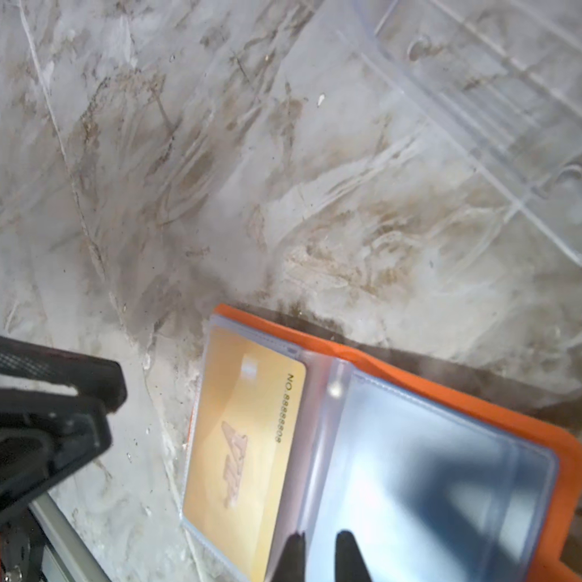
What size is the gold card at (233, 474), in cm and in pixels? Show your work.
True size ~ 8.4 cm
Edge pixels: (219, 550), (259, 345)
Apparent size = sqrt((259 - 219)**2 + (550 - 345)**2) = 209 px
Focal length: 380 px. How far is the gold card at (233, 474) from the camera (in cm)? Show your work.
Depth = focal length * true size / apparent size = 380 * 8.4 / 209 = 15.3 cm
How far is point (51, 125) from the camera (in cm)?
27.4
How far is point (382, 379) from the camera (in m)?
0.123
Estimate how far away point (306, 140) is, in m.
0.147
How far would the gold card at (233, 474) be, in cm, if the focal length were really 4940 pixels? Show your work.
Depth = focal length * true size / apparent size = 4940 * 8.4 / 209 = 198.5 cm
